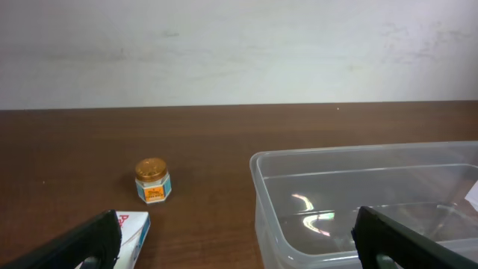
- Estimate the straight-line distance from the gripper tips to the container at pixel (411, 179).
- About 334 millimetres.
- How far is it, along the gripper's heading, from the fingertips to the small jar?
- 177 millimetres.
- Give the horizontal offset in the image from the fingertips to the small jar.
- Roughly 109 millimetres left for the small jar.
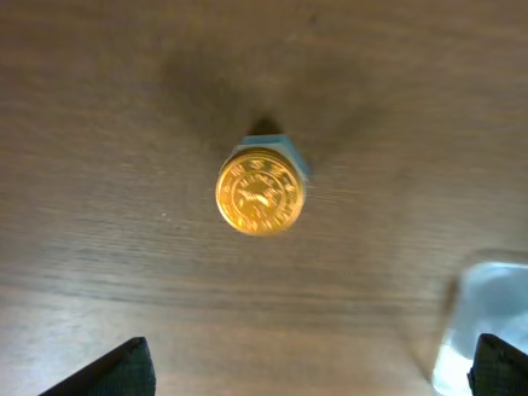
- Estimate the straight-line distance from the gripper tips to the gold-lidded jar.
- About 93 millimetres.
